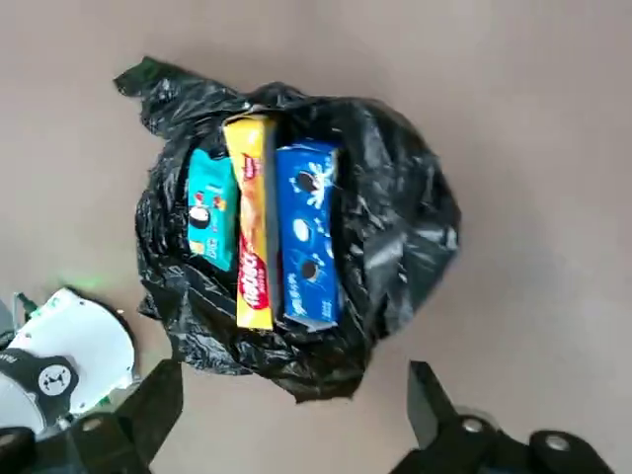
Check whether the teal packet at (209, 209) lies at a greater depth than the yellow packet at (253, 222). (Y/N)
Y
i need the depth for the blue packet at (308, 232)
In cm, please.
35.1
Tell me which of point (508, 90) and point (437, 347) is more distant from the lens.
point (437, 347)
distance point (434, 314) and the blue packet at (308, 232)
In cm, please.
17.2
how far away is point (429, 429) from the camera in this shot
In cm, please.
11.1
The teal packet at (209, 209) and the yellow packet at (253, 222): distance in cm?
11.0
